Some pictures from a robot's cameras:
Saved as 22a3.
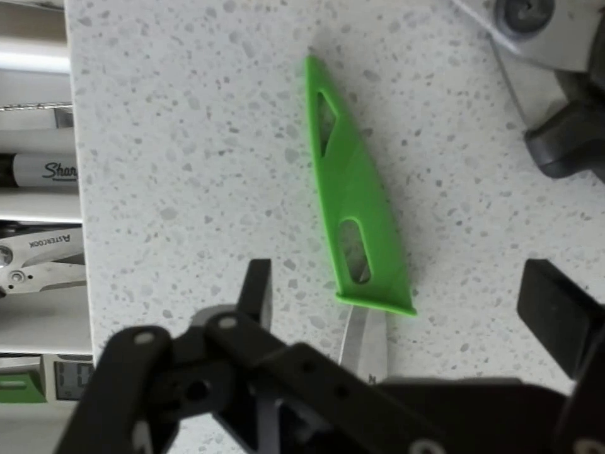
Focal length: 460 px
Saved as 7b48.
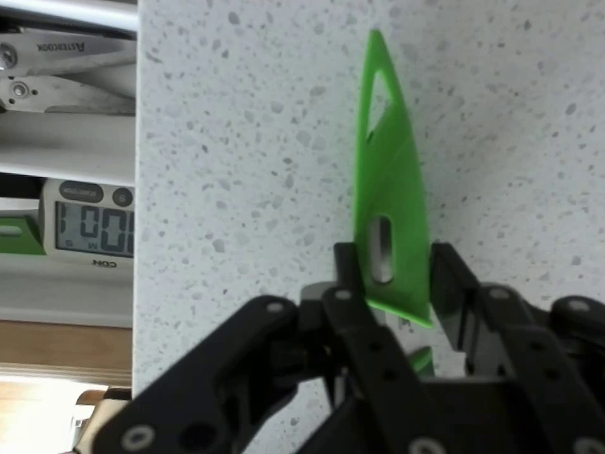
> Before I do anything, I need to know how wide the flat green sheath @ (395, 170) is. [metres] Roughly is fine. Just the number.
0.02
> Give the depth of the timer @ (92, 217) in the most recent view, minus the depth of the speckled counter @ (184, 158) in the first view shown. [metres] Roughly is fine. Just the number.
0.14
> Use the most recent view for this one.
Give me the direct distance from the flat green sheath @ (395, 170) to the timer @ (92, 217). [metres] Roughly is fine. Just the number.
0.23
